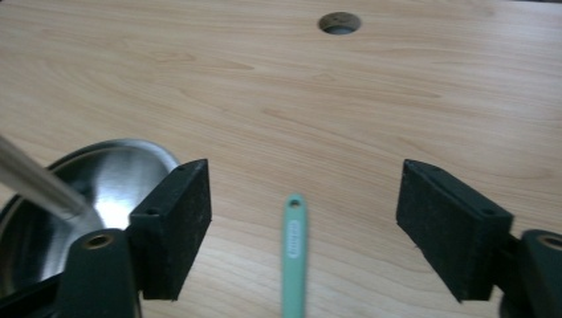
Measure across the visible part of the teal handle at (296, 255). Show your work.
Physical size: about 1.4 cm
Endpoints: (282, 255), (306, 255)
Size in the image = 306 - 282 = 24 px
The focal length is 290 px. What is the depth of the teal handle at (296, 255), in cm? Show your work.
Distance from the camera = focal length * physical size / size in the image = 290 * 1.4 / 24 = 16.9 cm
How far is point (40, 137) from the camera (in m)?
0.268
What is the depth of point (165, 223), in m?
0.065
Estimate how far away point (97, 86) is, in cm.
30.4
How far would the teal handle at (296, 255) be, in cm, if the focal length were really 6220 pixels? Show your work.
Distance from the camera = focal length * physical size / size in the image = 6220 * 1.4 / 24 = 362.8 cm
